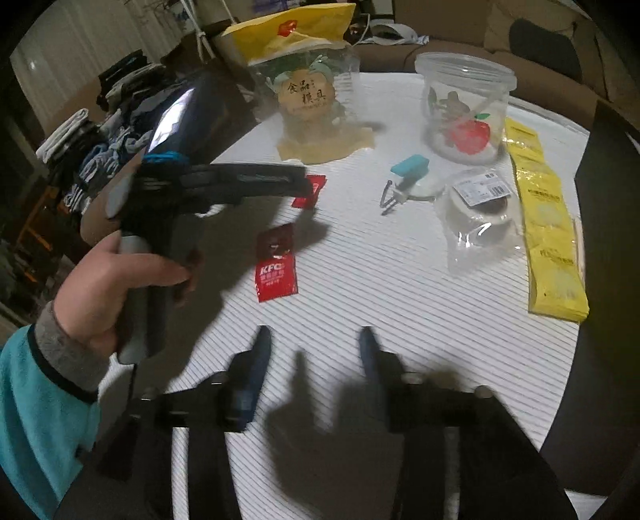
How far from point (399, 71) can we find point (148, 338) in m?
1.06

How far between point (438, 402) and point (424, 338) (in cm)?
9.0

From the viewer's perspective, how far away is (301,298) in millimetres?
187

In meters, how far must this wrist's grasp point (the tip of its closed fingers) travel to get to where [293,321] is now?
0.05

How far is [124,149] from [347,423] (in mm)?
995

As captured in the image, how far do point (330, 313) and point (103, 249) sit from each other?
0.17m

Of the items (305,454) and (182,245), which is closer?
(305,454)

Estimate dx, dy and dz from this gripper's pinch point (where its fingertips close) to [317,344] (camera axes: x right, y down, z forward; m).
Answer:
(0.001, 0.018, 0.034)

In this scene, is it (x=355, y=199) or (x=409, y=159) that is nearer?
(x=409, y=159)

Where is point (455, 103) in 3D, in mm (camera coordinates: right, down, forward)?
(131, -149, 164)

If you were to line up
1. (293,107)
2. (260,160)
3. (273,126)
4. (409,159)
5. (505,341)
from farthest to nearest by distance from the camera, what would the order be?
1. (260,160)
2. (273,126)
3. (293,107)
4. (409,159)
5. (505,341)

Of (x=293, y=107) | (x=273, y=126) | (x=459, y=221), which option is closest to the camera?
(x=459, y=221)

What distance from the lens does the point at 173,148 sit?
117mm

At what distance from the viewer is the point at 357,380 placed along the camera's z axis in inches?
5.59

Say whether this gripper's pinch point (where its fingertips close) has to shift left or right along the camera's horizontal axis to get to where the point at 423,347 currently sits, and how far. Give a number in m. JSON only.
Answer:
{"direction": "right", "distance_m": 0.069}

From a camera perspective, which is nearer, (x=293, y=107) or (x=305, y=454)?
(x=305, y=454)

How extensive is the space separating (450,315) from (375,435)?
0.300 feet

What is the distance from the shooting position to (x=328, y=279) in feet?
0.62

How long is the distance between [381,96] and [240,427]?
471 millimetres

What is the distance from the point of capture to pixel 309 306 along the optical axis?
0.18m

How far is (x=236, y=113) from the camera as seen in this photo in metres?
0.77

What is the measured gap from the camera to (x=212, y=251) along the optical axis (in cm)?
25.0

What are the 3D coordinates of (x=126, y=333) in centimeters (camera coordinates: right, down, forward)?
(-12.4, 4.5, 12.3)

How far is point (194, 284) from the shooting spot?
16.7cm

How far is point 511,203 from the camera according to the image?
5.58 inches

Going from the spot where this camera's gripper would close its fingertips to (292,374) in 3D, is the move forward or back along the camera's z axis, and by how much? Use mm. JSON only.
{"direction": "forward", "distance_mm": 27}

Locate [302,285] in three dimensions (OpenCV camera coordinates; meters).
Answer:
(-0.010, 0.016, 0.193)
